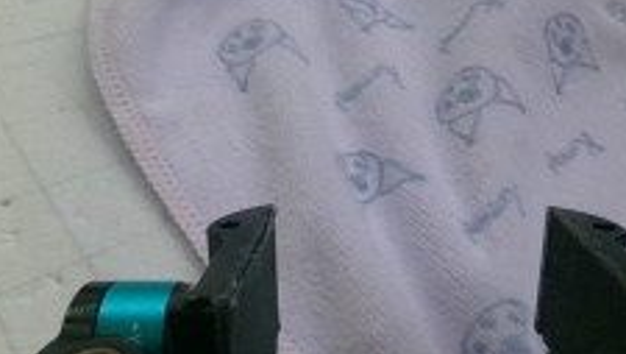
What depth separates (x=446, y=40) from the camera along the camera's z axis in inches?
8.48

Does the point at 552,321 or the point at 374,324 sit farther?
the point at 374,324

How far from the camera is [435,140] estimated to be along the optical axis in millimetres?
180

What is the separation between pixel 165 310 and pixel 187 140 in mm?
93

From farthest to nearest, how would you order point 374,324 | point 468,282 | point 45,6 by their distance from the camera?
1. point 45,6
2. point 468,282
3. point 374,324

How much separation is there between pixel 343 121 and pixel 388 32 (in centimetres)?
5.2

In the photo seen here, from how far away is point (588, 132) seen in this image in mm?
203

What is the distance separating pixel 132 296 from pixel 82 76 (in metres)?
0.116

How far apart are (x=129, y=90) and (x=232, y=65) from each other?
0.031 metres

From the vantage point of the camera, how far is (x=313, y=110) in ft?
0.581

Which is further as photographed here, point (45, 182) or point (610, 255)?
point (45, 182)

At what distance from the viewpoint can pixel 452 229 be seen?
6.13 inches

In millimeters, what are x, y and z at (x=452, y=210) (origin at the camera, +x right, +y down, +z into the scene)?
(38, 9, 162)

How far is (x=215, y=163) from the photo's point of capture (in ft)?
0.510

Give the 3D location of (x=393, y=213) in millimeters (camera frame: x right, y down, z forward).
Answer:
(21, 10, 156)

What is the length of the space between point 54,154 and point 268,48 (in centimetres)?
7.1

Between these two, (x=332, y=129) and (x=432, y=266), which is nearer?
(x=432, y=266)

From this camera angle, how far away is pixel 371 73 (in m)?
0.196

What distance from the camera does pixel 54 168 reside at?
0.152 meters

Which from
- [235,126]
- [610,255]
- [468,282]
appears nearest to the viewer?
[610,255]

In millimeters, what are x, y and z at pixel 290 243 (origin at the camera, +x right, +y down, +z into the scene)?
(-5, 15, 135)

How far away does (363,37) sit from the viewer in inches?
8.22
